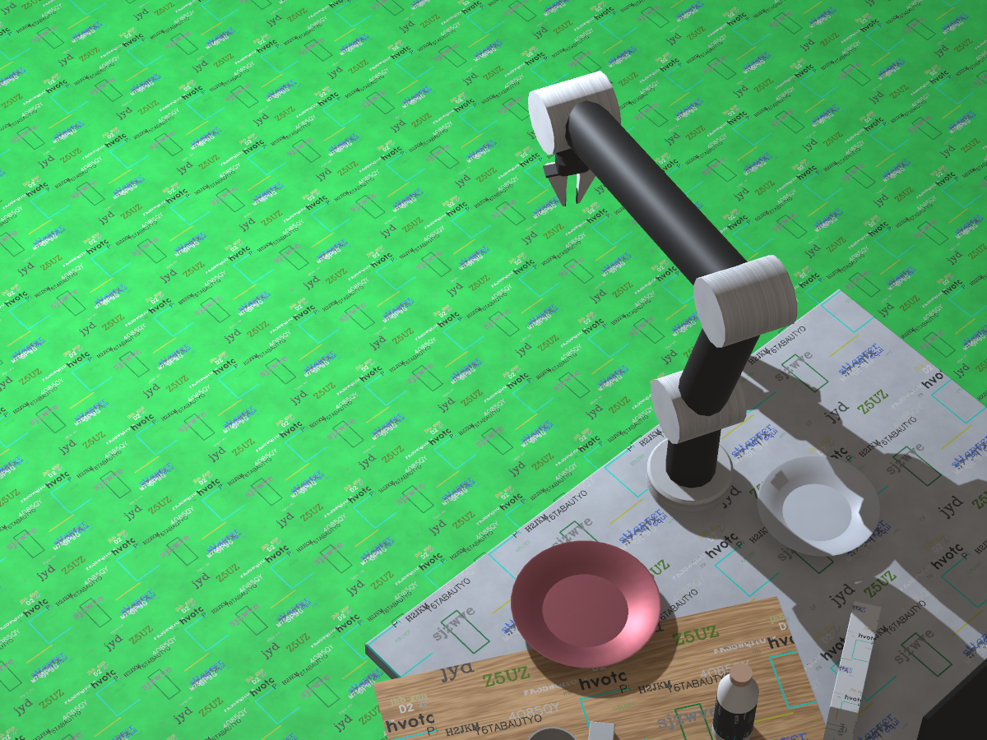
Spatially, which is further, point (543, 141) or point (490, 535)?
point (490, 535)

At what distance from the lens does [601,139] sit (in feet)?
13.172

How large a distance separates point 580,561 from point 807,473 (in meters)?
0.375

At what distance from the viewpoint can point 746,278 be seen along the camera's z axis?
371.9 cm

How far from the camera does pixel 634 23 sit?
5.966 metres

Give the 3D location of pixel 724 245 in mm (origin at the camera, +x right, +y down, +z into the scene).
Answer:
(306, -166, 3798)

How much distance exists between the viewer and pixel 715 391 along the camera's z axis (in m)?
3.944

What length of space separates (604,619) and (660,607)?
0.268 ft

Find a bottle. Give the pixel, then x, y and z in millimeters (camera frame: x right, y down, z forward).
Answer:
(735,705), at (328, 454, 3870)

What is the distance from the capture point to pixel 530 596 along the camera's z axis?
4.086 m

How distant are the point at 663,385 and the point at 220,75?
6.874ft

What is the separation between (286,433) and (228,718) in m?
0.613

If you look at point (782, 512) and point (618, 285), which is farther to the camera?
point (618, 285)

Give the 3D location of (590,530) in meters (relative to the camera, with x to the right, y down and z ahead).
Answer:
(0.141, 0.235, 4.171)

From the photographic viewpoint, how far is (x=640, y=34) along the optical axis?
594.8cm

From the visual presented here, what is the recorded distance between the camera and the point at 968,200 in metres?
5.687

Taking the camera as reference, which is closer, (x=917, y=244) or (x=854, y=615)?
(x=854, y=615)

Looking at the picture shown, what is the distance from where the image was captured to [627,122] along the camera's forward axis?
5.798 metres
